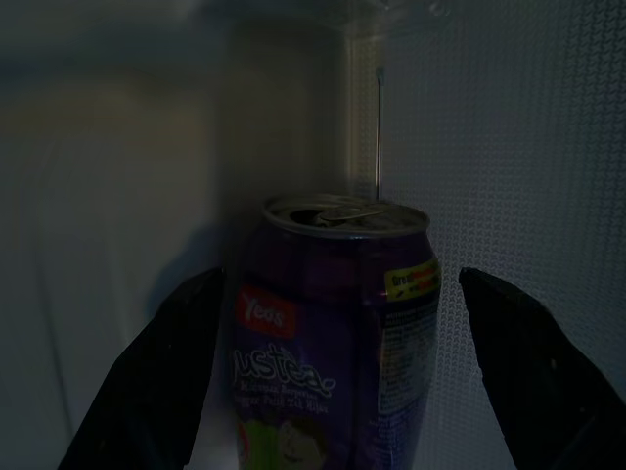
Camera distance of the point at column 587, row 423? (in inches)

About 2.5 inches

